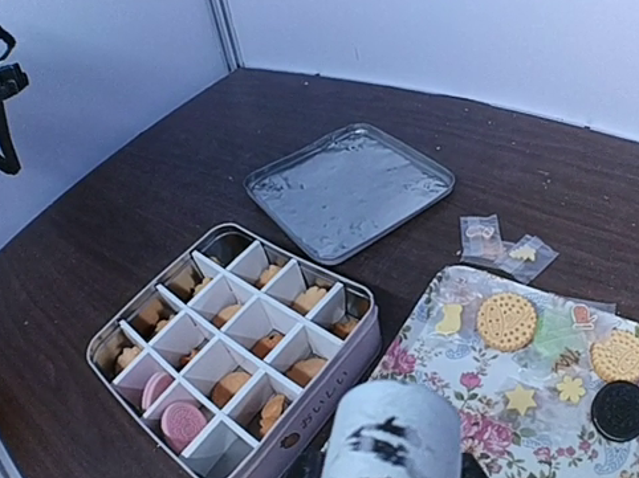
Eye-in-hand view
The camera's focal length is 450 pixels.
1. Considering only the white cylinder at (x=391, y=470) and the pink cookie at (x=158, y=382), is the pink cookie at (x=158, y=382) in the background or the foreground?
the background
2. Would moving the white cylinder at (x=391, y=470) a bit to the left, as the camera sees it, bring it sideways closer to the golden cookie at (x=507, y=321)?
no
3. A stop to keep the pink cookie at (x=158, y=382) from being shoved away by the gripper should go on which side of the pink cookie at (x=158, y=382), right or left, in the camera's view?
left
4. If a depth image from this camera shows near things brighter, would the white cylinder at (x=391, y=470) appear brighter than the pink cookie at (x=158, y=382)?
yes
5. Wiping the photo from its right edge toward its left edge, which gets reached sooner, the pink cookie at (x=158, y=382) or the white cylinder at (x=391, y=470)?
the white cylinder
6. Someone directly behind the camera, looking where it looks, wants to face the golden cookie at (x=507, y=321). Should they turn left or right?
right
